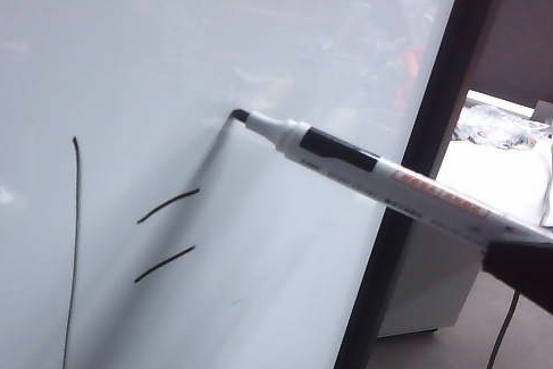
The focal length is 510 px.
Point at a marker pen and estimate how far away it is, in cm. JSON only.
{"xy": [407, 191], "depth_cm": 18.5}
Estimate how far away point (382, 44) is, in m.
0.274
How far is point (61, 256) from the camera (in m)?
0.176
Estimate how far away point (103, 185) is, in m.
0.175
